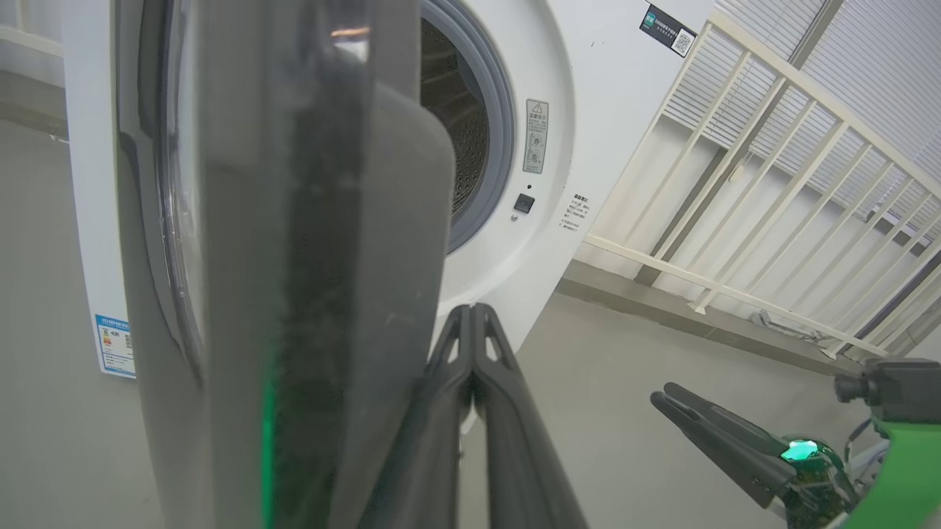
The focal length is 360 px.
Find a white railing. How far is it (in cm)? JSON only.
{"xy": [857, 300], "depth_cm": 164.1}
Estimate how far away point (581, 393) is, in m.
0.961
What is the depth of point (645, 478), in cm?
81.2
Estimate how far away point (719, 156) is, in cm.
130.7
